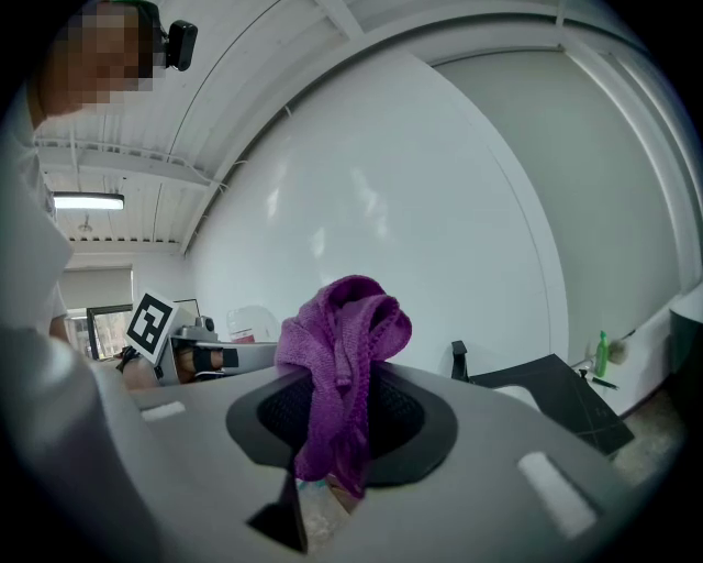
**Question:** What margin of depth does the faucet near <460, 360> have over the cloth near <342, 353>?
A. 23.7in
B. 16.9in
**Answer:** B.

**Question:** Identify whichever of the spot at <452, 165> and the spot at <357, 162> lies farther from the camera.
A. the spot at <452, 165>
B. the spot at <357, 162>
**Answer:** B.

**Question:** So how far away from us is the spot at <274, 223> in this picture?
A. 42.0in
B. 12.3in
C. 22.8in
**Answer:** A.

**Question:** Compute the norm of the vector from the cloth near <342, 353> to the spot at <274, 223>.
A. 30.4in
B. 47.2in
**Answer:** B.

